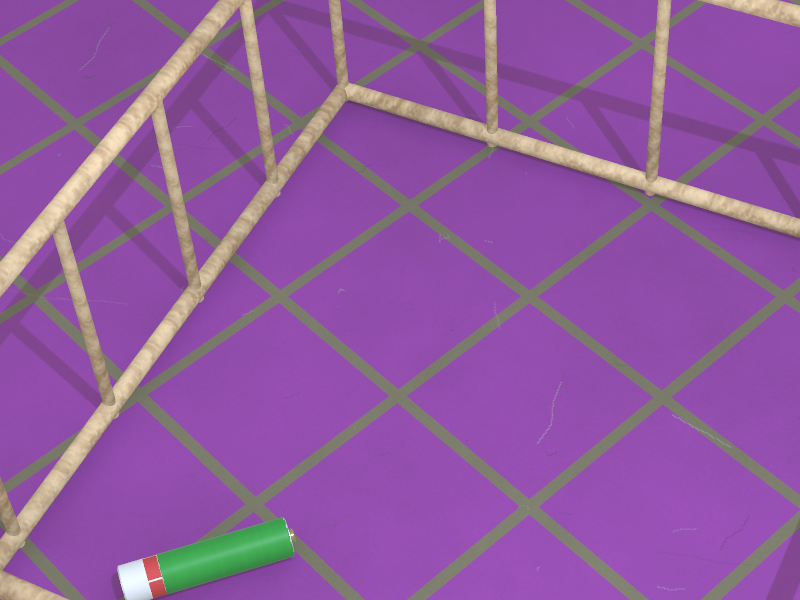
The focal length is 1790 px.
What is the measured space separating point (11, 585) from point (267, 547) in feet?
0.333

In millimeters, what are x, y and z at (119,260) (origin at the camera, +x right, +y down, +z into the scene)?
(-83, -12, 532)

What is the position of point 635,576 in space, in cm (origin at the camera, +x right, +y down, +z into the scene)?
(5.9, 7.0, 45.2)

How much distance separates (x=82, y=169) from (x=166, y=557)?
99 millimetres

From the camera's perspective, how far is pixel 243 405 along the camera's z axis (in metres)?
0.494

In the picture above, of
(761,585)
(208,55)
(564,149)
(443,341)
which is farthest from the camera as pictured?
(208,55)

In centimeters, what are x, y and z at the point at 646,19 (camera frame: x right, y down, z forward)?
(8.1, -9.2, 58.9)

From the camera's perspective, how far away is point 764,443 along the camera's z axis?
18.75 inches

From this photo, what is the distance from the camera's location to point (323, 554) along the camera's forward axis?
461 mm

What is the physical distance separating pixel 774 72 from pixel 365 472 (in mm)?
198

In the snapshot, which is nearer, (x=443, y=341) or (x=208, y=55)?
(x=443, y=341)

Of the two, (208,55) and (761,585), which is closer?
(761,585)

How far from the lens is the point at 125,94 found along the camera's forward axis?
1.901 ft

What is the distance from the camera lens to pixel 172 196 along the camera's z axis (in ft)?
1.594

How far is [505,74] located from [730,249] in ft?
0.331

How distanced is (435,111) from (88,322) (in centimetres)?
14.7

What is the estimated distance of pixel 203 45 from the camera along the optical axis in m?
0.470

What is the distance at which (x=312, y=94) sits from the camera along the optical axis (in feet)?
1.885

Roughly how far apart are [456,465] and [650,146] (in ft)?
0.379

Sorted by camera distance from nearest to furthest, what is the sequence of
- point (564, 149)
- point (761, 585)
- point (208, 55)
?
point (761, 585), point (564, 149), point (208, 55)

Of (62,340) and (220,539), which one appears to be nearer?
(220,539)

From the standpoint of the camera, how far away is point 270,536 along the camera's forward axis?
0.453 meters

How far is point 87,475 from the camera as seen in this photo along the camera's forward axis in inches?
18.96
